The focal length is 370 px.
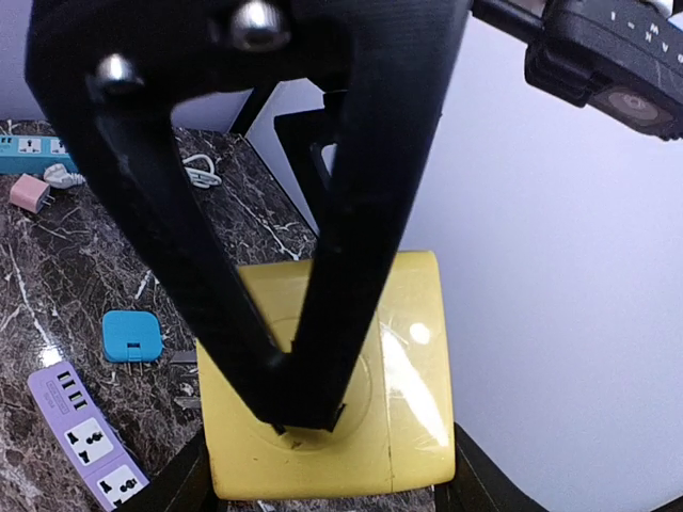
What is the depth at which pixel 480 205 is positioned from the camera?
21.65 inches

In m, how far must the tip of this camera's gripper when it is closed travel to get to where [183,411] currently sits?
0.312

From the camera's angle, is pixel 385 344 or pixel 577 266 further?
pixel 577 266

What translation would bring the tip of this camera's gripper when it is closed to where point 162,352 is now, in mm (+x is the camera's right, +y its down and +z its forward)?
(-188, 54, 276)

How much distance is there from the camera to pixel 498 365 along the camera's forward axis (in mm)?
556

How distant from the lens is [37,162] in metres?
0.377

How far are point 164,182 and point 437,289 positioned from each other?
0.201ft

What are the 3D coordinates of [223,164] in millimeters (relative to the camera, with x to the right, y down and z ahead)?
(-210, -180, 680)

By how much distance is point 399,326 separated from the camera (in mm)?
80

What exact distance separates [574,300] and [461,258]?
7.89 inches

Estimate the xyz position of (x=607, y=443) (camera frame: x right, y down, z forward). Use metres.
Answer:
(0.469, 0.315, 0.441)

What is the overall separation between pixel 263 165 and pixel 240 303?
74.7 centimetres

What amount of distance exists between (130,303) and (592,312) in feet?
2.095

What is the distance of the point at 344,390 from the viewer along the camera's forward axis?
6.1cm

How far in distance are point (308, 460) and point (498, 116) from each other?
0.580 m

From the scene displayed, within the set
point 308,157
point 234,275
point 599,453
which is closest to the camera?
point 234,275

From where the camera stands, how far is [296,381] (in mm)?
60

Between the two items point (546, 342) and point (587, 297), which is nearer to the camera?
point (587, 297)

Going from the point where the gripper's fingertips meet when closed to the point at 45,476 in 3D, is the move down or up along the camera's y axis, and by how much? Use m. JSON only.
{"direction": "down", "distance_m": 0.138}

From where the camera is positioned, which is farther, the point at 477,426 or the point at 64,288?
the point at 477,426

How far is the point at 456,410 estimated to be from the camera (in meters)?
0.608

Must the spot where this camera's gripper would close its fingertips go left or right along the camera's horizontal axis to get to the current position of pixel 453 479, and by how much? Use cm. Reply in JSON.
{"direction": "right", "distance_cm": 3.2}

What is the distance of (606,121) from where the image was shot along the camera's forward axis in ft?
1.339

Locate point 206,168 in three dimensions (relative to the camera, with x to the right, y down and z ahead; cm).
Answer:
(-22.6, -16.1, 62.4)

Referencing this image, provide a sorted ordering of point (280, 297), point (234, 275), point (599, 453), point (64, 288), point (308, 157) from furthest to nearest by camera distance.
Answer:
point (599, 453) > point (64, 288) > point (308, 157) > point (280, 297) > point (234, 275)

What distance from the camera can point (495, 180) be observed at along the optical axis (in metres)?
0.530

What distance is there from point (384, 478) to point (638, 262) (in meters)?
0.554
